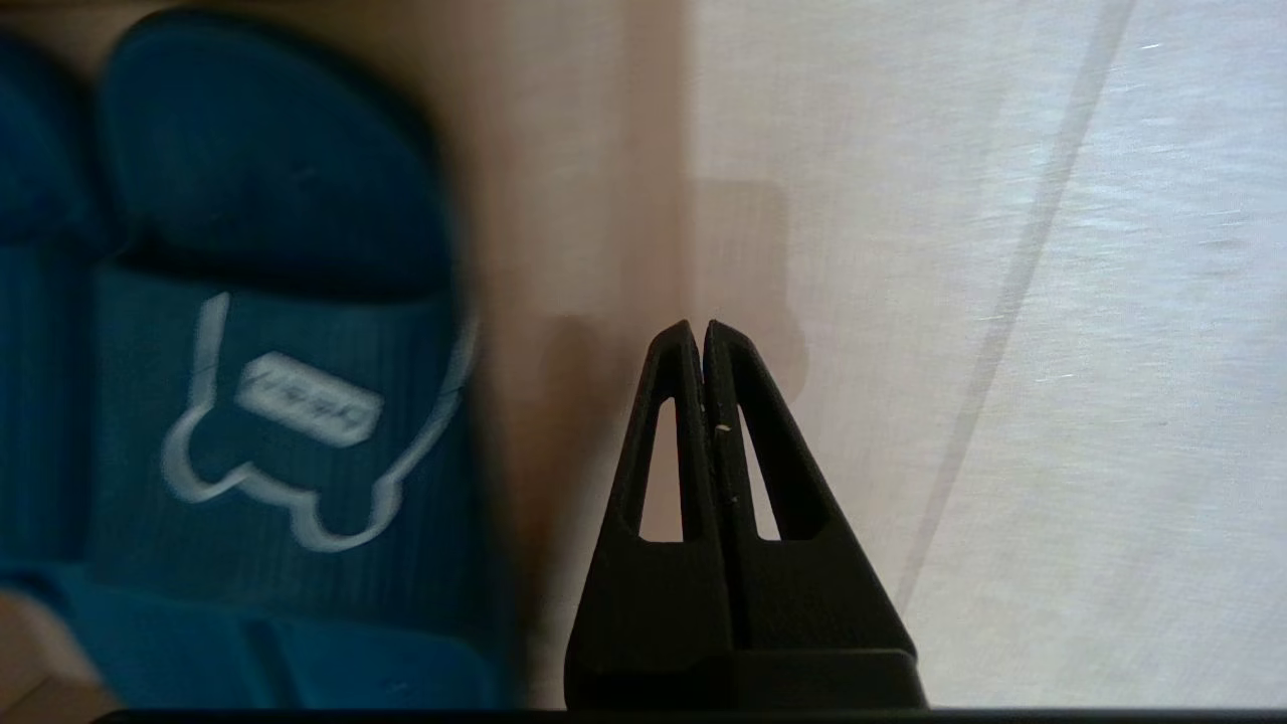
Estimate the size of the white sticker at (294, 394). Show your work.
Physical size ≈ 3.8 cm
Endpoints: (243, 373), (373, 428)
Apparent size = sqrt((373 - 243)^2 + (428 - 373)^2) = 141 px
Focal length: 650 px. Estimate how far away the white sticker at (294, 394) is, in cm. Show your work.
Distance from the camera = focal length * physical size / apparent size = 650 * 3.8 / 141 = 17.5 cm
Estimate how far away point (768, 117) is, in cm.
16.7
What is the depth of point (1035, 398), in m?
0.182
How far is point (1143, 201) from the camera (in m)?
0.157
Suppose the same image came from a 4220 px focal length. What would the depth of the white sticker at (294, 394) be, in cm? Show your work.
Distance from the camera = focal length * physical size / apparent size = 4220 * 3.8 / 141 = 113.7 cm
